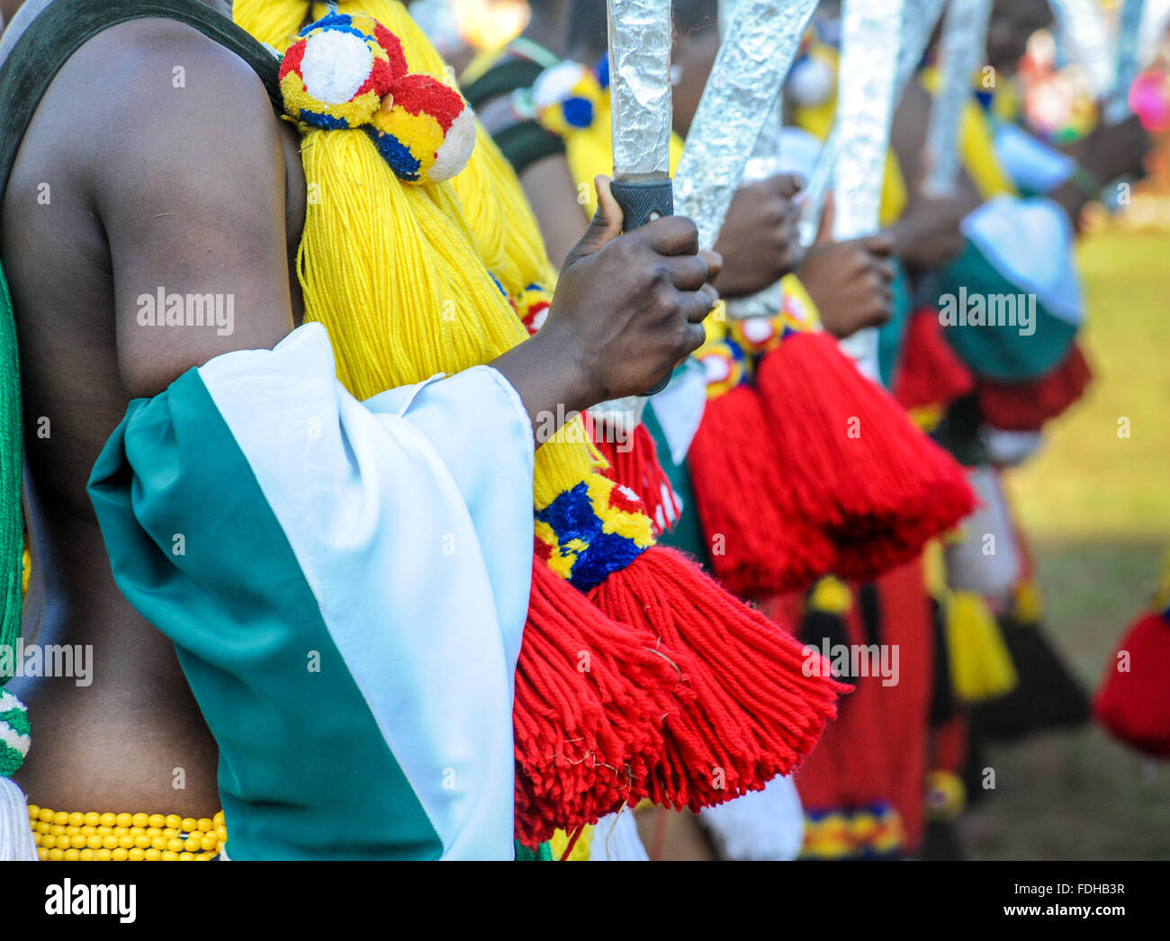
teleop here, will the red yarn tassel at <585, 711> fit between the pads at 0.3 meters open?
Options: Yes | No
Yes

